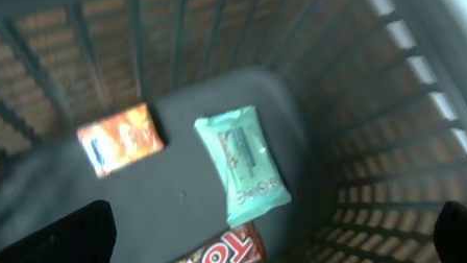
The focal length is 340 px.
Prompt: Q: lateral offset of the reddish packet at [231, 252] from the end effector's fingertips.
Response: Laterally, the reddish packet at [231, 252] lies away from the gripper tips by 0.044 meters to the left.

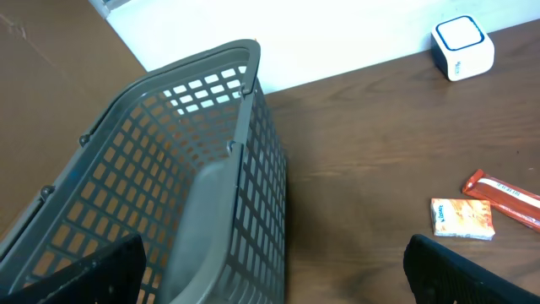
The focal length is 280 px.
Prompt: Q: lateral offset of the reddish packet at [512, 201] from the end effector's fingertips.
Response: Laterally, the reddish packet at [512, 201] lies away from the gripper tips by 0.341 meters to the right.

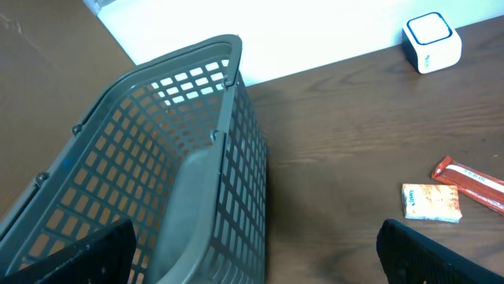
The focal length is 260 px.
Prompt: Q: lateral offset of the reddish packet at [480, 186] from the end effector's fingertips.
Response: Laterally, the reddish packet at [480, 186] lies away from the gripper tips by 0.341 meters to the right.

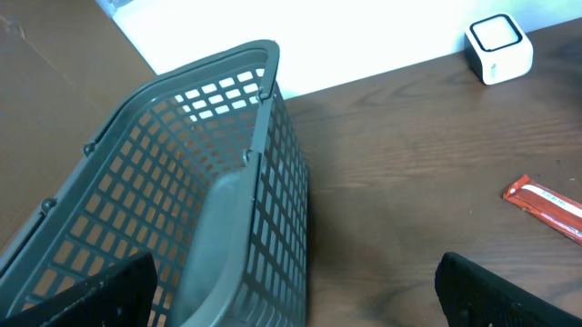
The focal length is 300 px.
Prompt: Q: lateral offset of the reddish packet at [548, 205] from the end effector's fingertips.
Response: Laterally, the reddish packet at [548, 205] lies away from the gripper tips by 0.340 meters to the right.

